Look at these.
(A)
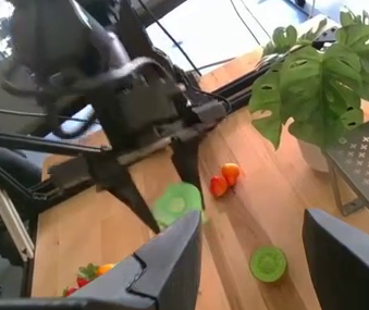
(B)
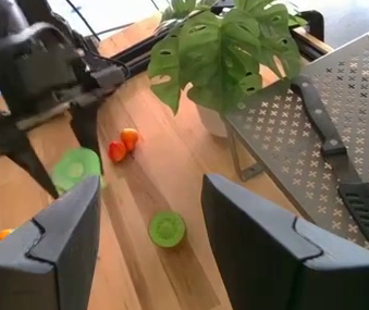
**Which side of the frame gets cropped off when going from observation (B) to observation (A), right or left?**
right

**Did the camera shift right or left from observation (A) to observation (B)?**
right

